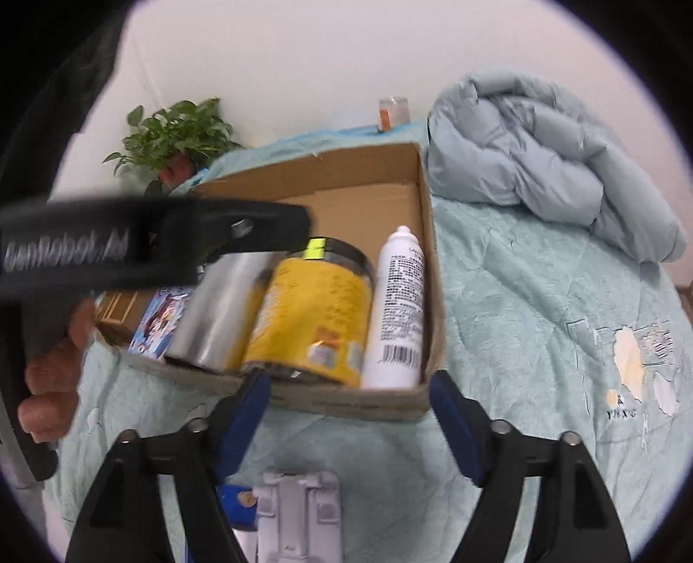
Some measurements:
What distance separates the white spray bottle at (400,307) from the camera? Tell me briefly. Approximately 19.4 cm.
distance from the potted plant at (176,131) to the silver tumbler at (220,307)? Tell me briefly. Roughly 80.0 cm in a straight line.
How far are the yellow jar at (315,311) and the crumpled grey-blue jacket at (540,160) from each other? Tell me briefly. Looks like 32.8 cm.
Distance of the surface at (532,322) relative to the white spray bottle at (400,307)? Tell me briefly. Roughly 13.3 cm.
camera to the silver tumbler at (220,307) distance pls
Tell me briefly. Looks like 19.3 cm.
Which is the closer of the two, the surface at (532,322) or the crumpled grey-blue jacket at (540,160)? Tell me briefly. The closer one is the surface at (532,322).
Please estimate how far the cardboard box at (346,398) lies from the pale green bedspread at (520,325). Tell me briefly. About 16.6 cm, straight-line.
